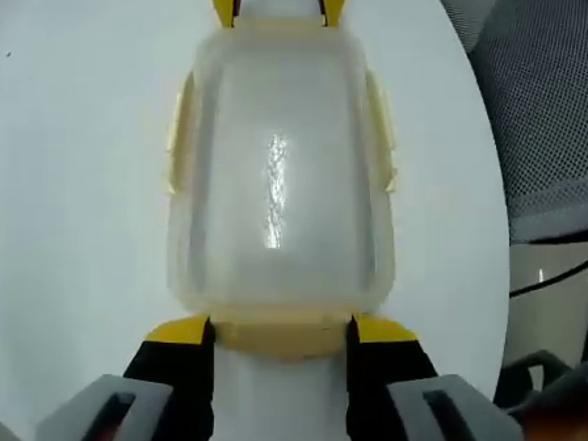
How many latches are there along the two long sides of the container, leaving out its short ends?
There are two latches along the long sides.
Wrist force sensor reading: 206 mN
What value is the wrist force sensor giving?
206 mN
Give me the range from the camera to the point at (322, 394). I need it in m. Number only.
0.147
Relative to the camera, is the point at (520, 223) nearer than the end latch located at (281, 336)?
No
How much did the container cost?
I can't tell the container's price from a photo.
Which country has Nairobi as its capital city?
Kenya
Please report the distance between the lens and the point at (399, 259). I need it in m. Number only.
0.161
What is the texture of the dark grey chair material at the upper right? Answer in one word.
Mesh
Estimate the true distance between the point at (322, 394) and the end latch located at (281, 336). I need it in m. Number only.
0.067
